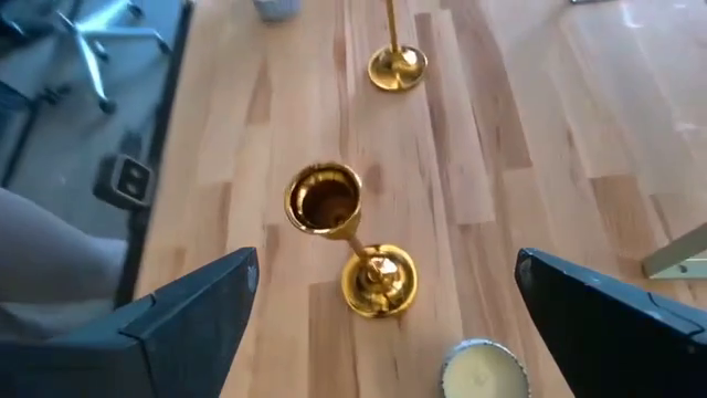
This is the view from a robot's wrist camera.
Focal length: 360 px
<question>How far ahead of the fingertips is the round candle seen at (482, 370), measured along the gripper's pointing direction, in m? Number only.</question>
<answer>0.099</answer>
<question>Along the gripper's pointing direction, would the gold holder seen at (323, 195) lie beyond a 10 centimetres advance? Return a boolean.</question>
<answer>False</answer>
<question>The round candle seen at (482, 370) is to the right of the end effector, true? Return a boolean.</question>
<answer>True</answer>
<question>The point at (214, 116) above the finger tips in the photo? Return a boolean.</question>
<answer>True</answer>
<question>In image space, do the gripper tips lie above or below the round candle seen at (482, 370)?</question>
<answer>Above</answer>
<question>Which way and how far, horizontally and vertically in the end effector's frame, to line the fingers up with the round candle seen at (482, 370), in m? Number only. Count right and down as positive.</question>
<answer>0.076, 0.147</answer>
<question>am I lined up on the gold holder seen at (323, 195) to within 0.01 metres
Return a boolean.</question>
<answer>False</answer>
